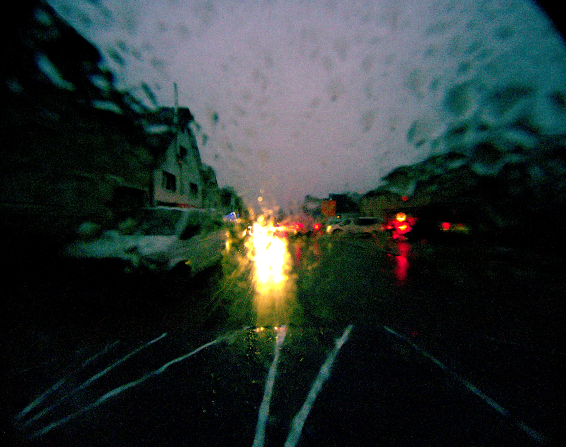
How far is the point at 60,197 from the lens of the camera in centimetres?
735

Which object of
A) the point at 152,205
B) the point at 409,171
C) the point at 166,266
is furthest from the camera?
the point at 409,171

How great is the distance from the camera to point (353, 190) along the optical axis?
22.6 meters

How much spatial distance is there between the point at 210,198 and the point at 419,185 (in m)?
30.2

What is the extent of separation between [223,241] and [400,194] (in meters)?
33.7

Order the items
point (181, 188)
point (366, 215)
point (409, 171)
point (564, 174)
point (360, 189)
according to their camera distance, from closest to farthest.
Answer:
1. point (181, 188)
2. point (360, 189)
3. point (564, 174)
4. point (409, 171)
5. point (366, 215)

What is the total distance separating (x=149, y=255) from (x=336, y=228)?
58.9 feet

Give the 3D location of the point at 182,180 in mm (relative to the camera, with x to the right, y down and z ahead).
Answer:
(-8153, -3621, 15877)

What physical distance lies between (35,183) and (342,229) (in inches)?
760

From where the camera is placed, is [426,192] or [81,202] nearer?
[81,202]

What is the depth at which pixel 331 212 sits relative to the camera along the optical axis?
77.4 feet

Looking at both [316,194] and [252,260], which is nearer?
[252,260]

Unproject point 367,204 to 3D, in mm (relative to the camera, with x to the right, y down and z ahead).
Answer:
(17248, -4342, 41049)

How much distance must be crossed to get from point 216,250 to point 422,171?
33.8 metres

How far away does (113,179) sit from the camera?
9545 millimetres

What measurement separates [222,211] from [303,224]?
32310 millimetres

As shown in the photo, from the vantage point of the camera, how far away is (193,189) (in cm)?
1941

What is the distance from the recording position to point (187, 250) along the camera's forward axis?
4338 millimetres

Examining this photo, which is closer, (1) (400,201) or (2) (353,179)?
(2) (353,179)

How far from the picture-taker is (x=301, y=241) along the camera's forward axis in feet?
56.5

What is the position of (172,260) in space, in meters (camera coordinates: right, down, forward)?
(-2.13, 0.65, 3.79)

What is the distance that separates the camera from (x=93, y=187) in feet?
28.1

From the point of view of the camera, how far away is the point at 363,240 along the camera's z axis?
17.7 metres
